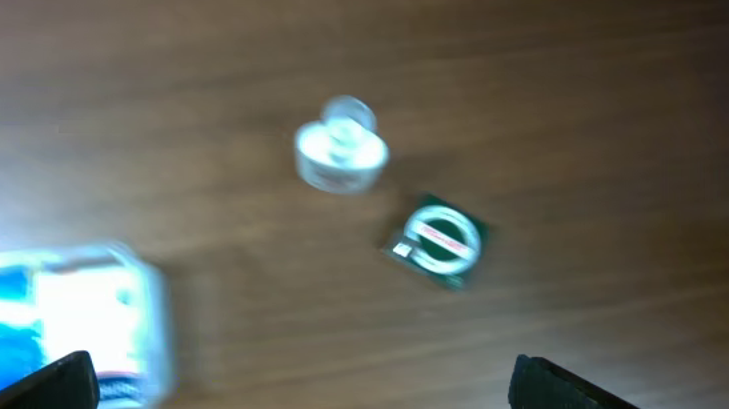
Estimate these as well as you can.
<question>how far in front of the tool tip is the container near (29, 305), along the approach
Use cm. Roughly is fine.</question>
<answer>21</answer>
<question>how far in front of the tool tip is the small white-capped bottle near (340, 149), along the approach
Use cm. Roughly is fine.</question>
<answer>21</answer>
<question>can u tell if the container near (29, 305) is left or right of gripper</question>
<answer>left</answer>
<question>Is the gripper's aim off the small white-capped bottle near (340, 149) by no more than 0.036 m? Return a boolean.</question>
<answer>true</answer>
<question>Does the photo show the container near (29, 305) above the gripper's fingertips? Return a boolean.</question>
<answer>true</answer>
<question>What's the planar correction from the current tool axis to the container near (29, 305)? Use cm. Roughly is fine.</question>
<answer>23 left, 14 down</answer>
